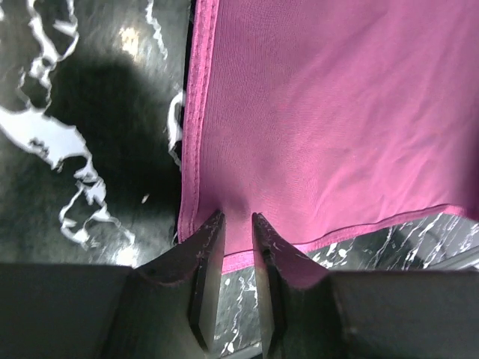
- fingertips to the cloth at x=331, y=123 along approach axis: 5.1 cm
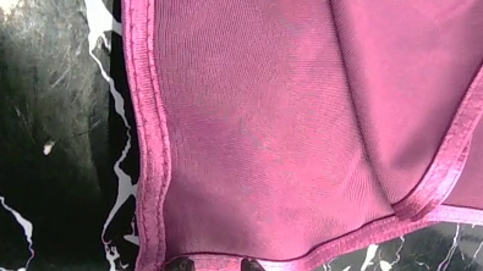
- fingertips to the cloth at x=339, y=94 along approach axis: 5.0 cm
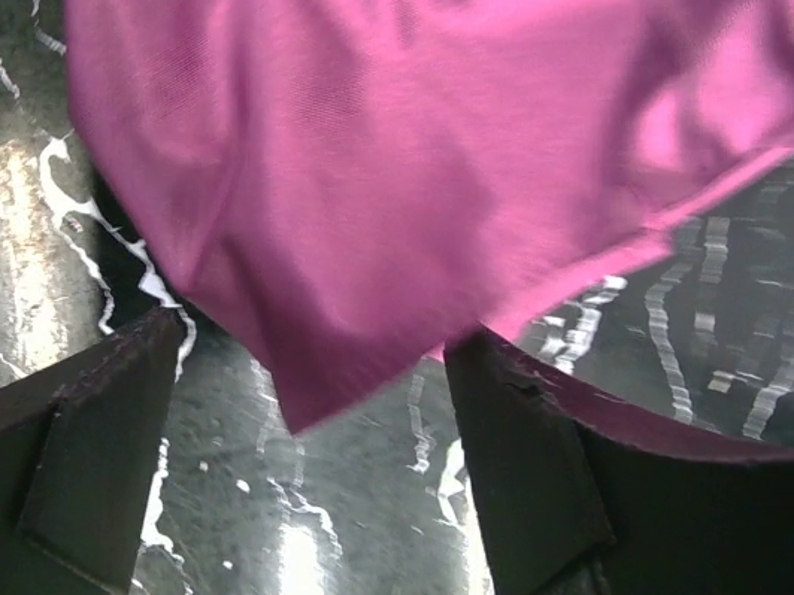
- fingertips to the cloth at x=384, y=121 along approach axis: 5.0 cm
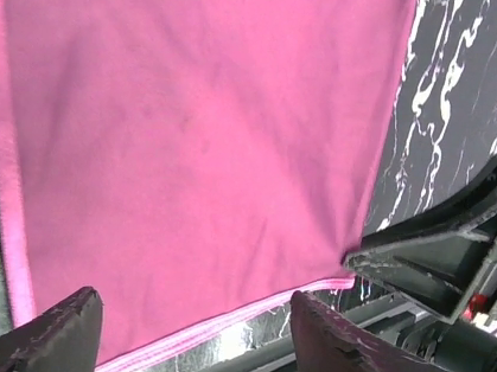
- fingertips to the cloth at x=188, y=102 along approach axis: 10.5 cm
